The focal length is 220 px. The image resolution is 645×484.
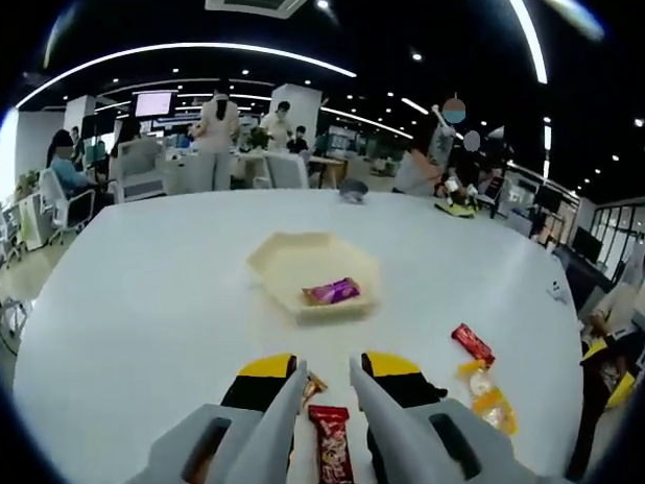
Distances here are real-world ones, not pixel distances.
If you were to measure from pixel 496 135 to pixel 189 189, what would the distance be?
3.046 meters

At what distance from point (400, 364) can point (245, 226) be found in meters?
0.488

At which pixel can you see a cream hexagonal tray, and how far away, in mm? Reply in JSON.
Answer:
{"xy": [288, 263], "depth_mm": 369}

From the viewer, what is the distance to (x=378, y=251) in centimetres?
48.9

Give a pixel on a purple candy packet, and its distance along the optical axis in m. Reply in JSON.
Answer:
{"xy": [333, 292], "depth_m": 0.293}

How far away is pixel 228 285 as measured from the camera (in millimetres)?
306

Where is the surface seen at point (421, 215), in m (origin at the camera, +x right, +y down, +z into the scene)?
(0.431, -0.119, 0.898)

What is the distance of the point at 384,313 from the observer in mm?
301

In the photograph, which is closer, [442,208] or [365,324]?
[365,324]

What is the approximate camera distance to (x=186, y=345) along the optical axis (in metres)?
0.193

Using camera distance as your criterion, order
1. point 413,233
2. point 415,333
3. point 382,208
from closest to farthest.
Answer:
point 415,333
point 413,233
point 382,208

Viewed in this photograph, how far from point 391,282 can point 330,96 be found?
5973 millimetres

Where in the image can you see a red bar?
(335, 453)

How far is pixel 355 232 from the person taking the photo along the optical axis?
1.890 feet

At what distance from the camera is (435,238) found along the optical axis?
65.2cm

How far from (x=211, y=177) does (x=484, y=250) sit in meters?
2.139

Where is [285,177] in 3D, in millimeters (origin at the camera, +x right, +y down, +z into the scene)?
(-196, -341, 1131)

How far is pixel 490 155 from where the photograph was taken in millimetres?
1567

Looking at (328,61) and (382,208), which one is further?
(328,61)

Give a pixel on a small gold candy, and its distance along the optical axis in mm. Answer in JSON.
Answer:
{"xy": [312, 387], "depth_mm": 175}

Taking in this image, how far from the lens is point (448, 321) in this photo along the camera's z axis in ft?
0.963
